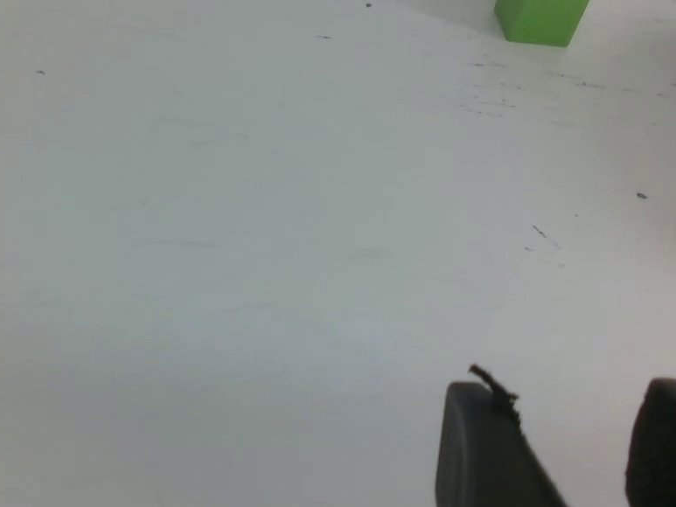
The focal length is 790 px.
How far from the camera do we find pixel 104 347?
10.99 inches

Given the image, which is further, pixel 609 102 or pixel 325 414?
pixel 609 102

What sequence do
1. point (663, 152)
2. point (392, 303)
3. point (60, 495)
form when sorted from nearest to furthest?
point (60, 495) < point (392, 303) < point (663, 152)

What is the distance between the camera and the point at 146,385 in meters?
0.272

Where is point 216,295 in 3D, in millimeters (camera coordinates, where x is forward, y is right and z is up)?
(309, -48, -17)

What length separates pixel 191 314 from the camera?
30.0 cm

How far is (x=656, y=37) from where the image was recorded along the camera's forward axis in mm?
539

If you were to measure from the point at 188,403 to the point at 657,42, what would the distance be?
1.353 feet

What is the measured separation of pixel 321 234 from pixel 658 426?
9.33 inches

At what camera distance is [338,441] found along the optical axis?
0.273 m

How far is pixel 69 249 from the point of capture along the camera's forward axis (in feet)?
1.016

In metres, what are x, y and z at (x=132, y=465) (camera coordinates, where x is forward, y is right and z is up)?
(0.250, -0.066, -0.068)

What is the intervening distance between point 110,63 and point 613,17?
33.9 centimetres

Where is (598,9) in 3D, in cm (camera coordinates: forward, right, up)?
(55.4, 17.5, 16.6)

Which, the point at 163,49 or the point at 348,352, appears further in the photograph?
the point at 163,49

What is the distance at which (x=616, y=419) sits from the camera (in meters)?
0.309

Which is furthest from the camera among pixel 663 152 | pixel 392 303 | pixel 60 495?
pixel 663 152

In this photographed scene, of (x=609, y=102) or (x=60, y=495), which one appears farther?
(x=609, y=102)

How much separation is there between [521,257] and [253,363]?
13.7 cm

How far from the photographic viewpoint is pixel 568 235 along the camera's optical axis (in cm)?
37.7

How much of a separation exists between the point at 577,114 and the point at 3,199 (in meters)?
0.306

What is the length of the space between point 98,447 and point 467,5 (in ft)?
1.285

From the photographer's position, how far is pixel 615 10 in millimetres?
556
